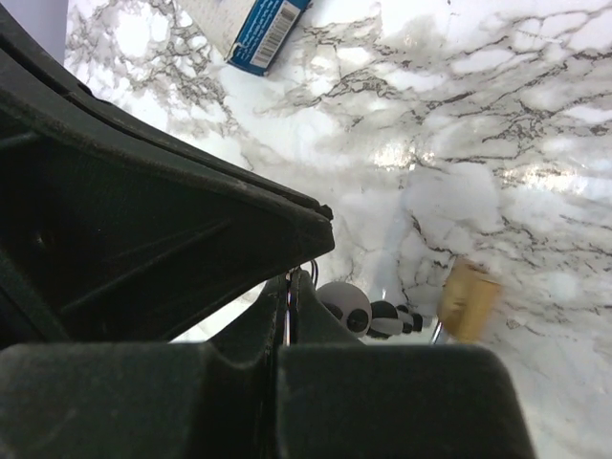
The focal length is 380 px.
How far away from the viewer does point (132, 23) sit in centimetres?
36.0

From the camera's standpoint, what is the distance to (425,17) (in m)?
0.173

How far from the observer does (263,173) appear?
244mm

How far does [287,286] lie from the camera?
12.7cm

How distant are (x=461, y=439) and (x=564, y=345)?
5.53 inches

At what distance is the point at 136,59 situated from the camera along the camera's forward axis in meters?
0.357

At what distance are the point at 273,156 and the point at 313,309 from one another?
15.3 cm

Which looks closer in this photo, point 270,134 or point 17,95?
point 17,95

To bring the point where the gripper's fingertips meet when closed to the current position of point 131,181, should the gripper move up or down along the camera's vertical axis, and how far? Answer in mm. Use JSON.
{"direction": "up", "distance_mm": 32}

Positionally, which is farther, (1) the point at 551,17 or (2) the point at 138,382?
(1) the point at 551,17

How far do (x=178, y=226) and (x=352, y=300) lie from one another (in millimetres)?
82

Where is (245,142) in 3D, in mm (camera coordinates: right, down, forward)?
(-43, -60, 255)

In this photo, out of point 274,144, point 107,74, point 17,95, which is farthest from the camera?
point 107,74

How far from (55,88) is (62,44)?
21.26 inches

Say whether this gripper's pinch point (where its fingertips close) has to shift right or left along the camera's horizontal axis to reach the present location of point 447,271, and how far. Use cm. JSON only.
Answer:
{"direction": "right", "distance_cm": 6.8}

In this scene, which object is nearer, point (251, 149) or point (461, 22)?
point (461, 22)

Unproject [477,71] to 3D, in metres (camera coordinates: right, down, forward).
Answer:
(0.072, -0.068, 0.158)

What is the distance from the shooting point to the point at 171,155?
97 mm

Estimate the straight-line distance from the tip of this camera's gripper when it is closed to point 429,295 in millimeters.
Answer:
67

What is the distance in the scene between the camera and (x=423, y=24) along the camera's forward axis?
0.569 ft

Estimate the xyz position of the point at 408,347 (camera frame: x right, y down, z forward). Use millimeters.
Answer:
(9, 11, 34)

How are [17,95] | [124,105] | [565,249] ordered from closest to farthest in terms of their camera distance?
[17,95] → [565,249] → [124,105]

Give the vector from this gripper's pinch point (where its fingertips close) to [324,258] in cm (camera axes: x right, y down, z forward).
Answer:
(1.5, -0.4, 6.3)

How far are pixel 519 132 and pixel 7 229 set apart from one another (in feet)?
0.551

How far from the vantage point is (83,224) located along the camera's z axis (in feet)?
0.289

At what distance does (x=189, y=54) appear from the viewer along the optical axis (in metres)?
0.298

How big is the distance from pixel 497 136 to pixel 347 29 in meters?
0.101
